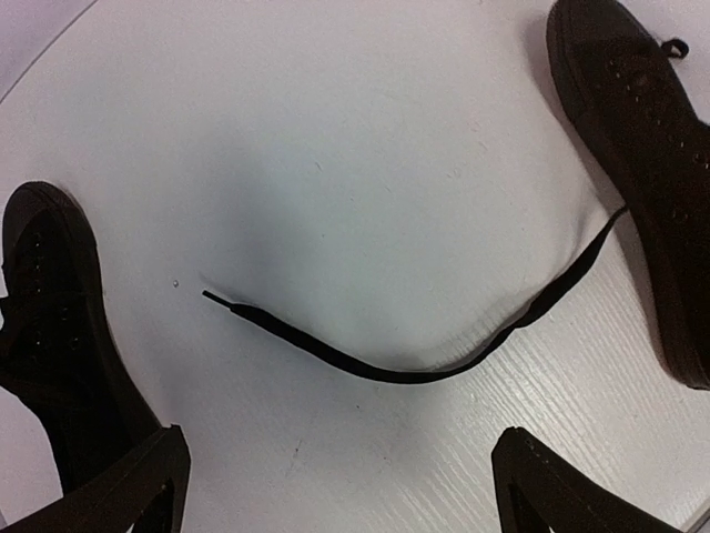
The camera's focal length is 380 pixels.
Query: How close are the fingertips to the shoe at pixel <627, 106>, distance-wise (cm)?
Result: 20.3cm
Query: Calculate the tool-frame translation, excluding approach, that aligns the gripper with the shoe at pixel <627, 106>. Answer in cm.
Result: right 14.5cm, up 9.6cm
